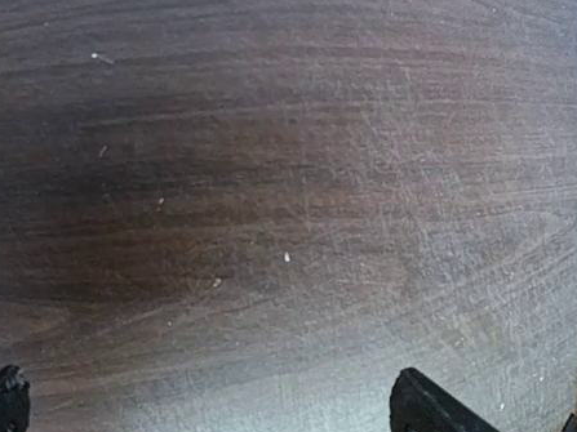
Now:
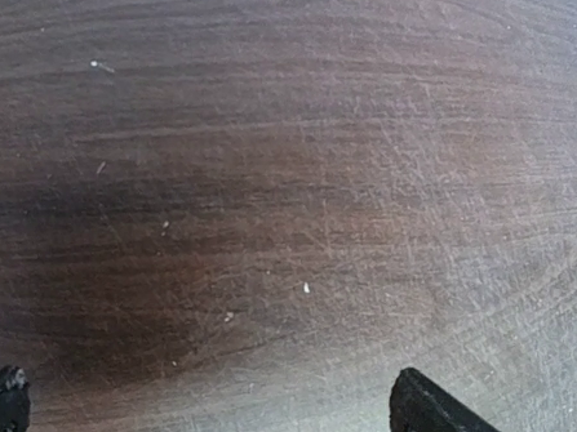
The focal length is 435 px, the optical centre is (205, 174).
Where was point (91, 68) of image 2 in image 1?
[91, 60]
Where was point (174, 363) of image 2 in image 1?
[169, 323]
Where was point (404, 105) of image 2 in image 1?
[384, 88]
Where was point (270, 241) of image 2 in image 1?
[254, 215]
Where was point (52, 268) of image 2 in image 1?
[61, 242]
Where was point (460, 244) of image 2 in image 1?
[433, 219]
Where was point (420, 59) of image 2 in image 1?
[401, 44]
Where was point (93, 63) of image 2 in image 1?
[93, 55]
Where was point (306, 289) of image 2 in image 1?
[287, 258]
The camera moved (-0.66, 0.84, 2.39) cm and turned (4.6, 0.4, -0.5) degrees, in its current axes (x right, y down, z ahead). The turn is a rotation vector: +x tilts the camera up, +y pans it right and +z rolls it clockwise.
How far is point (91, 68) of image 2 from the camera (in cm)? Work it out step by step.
Same point in image 1: (91, 60)
Lens distortion: too large to triangulate
Depth by eye ~ 21.3 cm
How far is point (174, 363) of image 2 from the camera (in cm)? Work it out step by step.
Same point in image 1: (169, 323)
Lens distortion: too large to triangulate
Depth by eye ~ 17.4 cm
